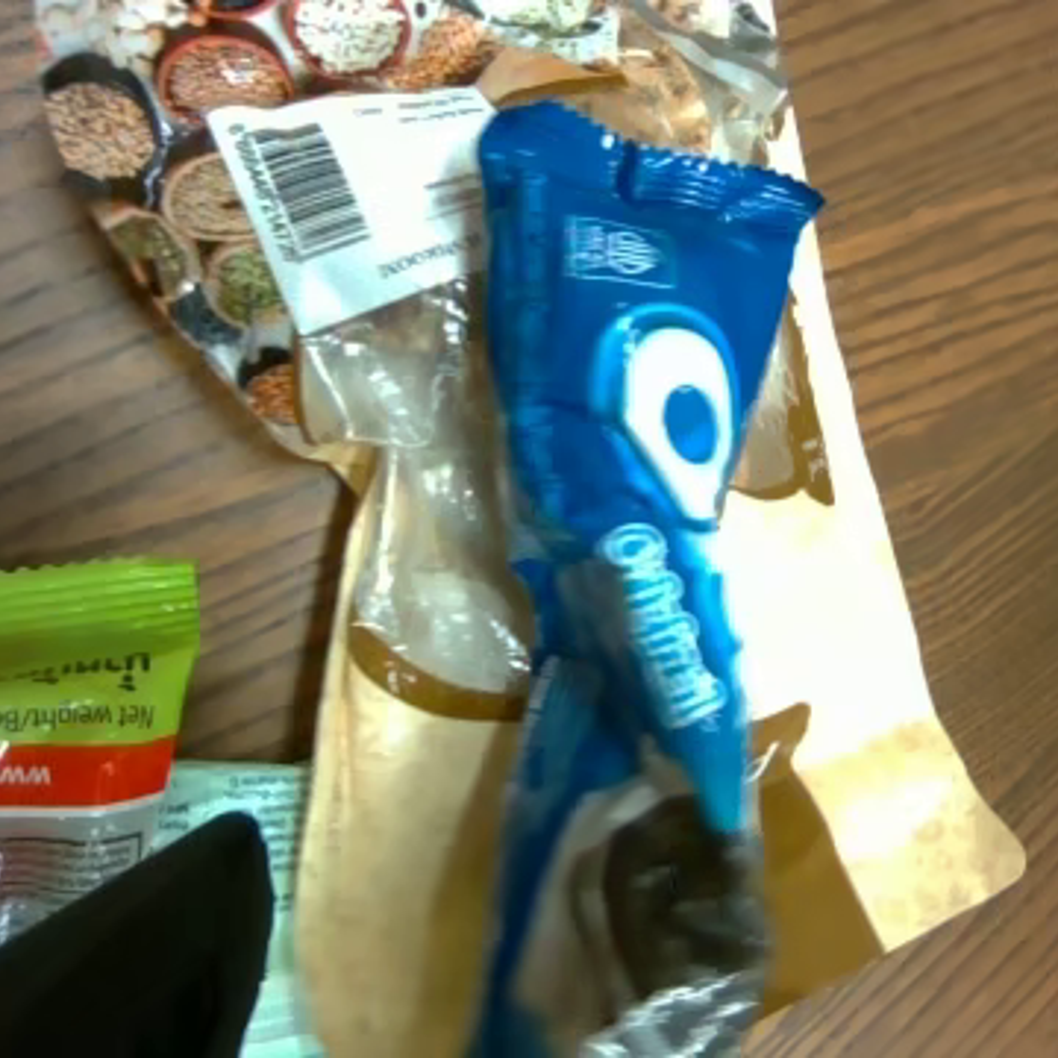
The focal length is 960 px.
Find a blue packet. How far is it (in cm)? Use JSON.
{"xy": [648, 233], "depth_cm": 15.2}
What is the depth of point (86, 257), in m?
0.17
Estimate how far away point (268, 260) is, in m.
0.16
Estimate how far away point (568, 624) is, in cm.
16.7
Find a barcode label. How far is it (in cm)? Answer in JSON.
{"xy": [295, 151], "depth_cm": 15.9}
